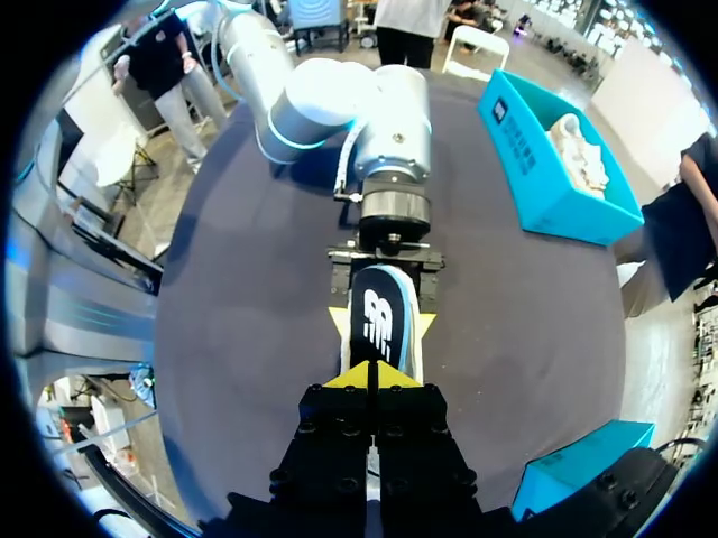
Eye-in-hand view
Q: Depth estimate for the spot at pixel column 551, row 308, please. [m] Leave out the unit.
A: 0.312
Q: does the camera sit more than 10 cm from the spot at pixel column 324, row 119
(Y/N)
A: Y
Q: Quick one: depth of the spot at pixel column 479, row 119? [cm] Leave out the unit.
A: 43.7
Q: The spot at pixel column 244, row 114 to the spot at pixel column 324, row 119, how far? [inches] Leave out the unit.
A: 16.2
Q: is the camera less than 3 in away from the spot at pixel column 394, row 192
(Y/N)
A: N
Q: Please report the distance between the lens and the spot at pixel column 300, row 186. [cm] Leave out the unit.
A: 35.5
